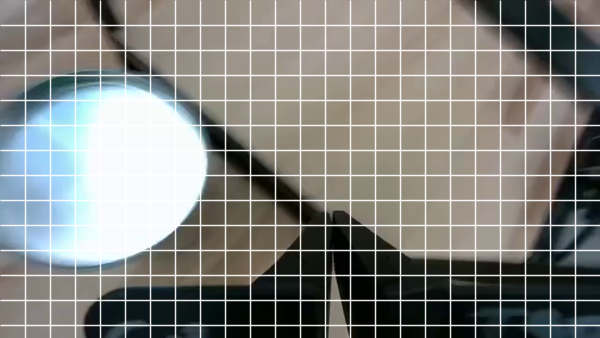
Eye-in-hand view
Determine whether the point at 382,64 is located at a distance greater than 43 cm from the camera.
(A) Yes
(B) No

B

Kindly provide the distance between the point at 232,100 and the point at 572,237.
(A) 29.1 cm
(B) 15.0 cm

A

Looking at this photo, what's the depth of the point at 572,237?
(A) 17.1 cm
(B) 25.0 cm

B

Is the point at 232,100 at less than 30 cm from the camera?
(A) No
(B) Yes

B

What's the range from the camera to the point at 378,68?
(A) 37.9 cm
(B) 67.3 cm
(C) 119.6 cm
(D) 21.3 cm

D

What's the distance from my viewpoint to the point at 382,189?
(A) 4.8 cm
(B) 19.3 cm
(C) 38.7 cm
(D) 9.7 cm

B

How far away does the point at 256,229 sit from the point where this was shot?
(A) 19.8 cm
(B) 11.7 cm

A

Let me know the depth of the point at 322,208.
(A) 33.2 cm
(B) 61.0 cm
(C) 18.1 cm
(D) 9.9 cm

C

